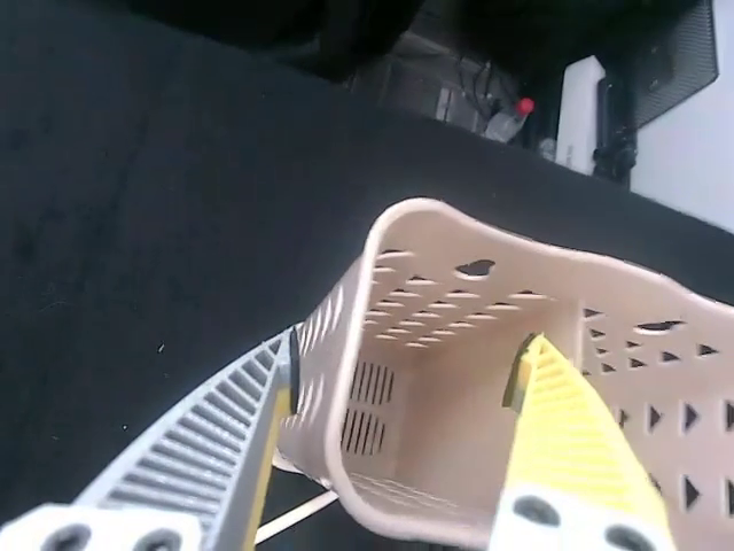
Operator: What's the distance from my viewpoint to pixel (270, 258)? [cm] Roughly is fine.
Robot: 33 cm.
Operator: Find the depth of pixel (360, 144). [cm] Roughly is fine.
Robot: 37 cm.
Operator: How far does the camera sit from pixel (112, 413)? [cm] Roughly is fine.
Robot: 29 cm.
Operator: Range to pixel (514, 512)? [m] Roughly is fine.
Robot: 0.08 m.
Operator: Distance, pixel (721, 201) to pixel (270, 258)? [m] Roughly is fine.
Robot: 0.86 m.
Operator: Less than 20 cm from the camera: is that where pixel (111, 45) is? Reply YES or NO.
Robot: NO.
